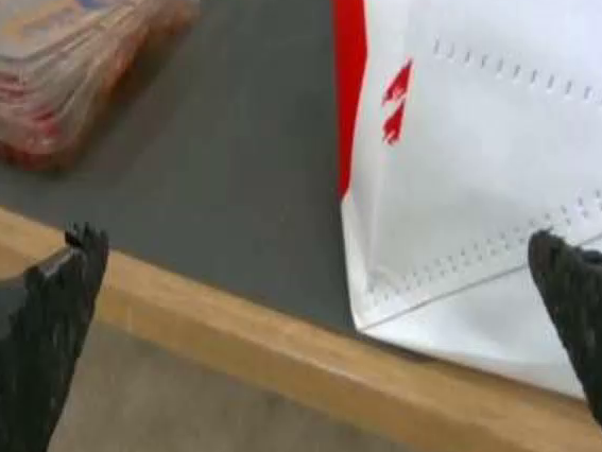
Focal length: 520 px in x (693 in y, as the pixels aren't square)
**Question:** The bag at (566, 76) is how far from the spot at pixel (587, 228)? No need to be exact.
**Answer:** 4 centimeters.

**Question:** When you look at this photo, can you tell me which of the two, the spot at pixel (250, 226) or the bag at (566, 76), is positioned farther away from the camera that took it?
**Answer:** The spot at pixel (250, 226).

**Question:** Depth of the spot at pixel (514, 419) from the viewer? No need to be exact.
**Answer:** 20 centimeters.

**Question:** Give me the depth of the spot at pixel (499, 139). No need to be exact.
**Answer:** 17 centimeters.

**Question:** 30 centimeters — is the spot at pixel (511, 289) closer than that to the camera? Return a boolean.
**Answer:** True

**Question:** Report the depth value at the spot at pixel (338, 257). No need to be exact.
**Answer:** 25 centimeters.

